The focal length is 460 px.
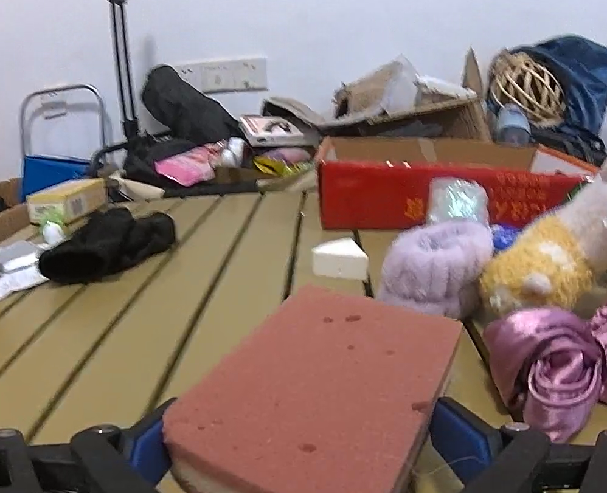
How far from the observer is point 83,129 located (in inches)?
47.12

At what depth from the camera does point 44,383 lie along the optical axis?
0.23 meters

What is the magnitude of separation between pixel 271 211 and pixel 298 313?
40.9 cm

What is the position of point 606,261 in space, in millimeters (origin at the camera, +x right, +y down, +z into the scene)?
(187, 5, 237)

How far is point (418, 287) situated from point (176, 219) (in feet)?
1.27

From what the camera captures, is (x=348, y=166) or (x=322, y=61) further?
(x=322, y=61)

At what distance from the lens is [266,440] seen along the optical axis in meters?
0.11

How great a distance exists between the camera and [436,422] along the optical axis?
0.410 feet

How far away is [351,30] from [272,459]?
47.19 inches

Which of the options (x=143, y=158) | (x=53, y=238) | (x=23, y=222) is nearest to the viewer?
(x=53, y=238)

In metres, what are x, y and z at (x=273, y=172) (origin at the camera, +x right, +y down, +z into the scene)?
(-0.051, -0.125, 0.762)

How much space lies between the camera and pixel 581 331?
7.09 inches

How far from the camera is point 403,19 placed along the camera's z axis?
1.10 metres

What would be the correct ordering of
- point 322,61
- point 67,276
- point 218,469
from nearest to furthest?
point 218,469, point 67,276, point 322,61

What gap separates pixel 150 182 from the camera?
79.3cm

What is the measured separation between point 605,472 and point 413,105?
0.88 metres

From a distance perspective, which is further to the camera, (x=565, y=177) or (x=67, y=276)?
(x=565, y=177)

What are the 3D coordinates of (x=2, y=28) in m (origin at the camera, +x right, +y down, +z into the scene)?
(-0.951, -0.723, 1.090)

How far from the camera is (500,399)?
7.95 inches

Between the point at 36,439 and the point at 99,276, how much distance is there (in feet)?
0.67

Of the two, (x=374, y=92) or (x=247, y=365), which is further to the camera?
(x=374, y=92)

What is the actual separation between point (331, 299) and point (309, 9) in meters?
1.14

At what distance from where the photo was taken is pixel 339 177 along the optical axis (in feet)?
1.49
